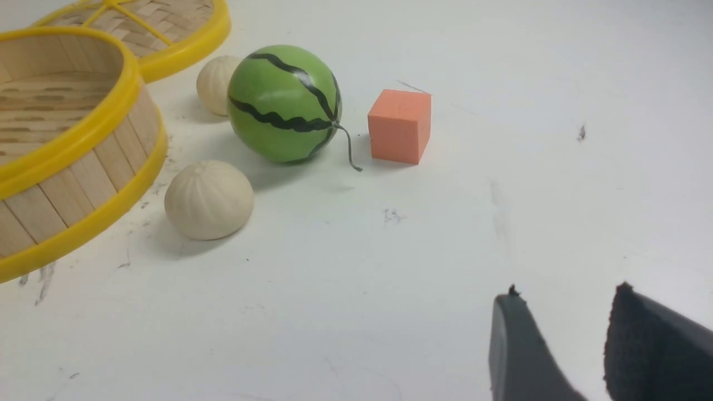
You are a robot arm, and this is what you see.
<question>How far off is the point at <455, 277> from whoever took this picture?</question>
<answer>0.273m</answer>
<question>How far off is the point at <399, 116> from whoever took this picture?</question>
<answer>0.326m</answer>
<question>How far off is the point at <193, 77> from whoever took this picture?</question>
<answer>0.468m</answer>
